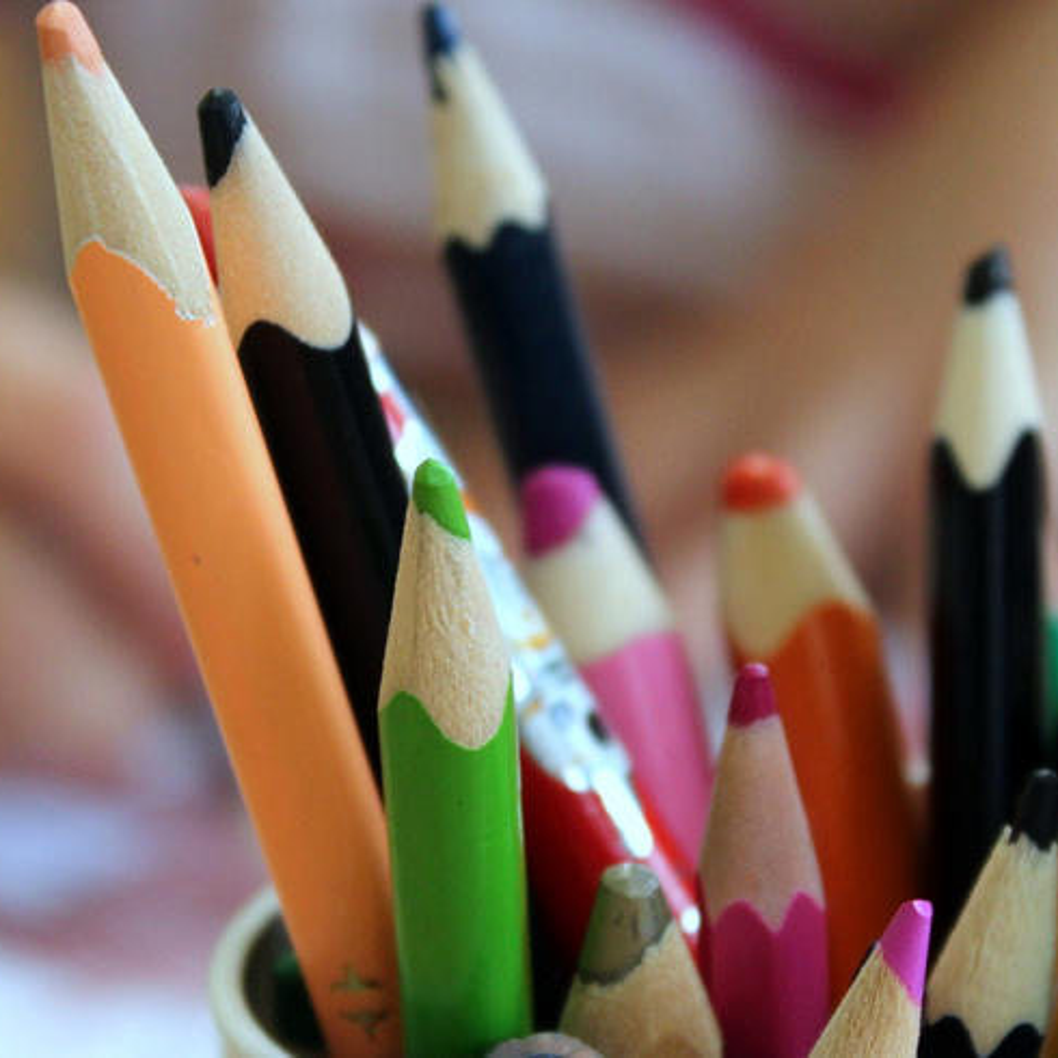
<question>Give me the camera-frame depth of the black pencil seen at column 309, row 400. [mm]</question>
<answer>157 millimeters</answer>
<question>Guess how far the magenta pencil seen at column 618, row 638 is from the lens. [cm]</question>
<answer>18.5 centimeters</answer>
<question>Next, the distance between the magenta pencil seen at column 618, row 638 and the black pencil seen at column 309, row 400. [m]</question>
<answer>0.038 meters</answer>
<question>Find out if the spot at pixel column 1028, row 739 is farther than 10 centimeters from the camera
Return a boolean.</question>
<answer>True</answer>
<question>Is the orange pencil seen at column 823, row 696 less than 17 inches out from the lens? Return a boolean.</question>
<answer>True</answer>
